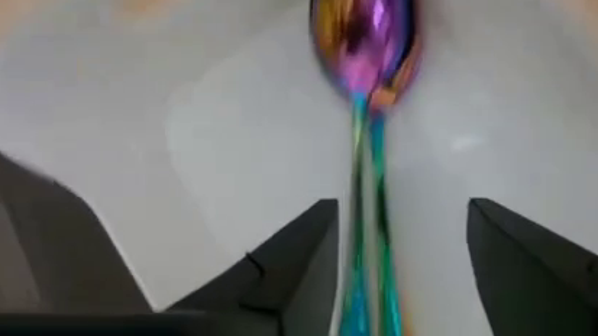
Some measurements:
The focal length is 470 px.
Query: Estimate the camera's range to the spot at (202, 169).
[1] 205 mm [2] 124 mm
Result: 1
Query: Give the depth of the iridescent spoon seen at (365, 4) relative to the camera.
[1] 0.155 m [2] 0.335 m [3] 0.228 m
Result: 1
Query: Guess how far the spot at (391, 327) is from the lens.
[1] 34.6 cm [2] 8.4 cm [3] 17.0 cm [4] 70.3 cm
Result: 3
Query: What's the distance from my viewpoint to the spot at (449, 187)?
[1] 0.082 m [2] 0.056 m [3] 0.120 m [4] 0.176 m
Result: 4
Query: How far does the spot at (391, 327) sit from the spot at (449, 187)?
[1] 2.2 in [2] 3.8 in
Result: 1
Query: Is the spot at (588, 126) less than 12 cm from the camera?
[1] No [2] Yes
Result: 1
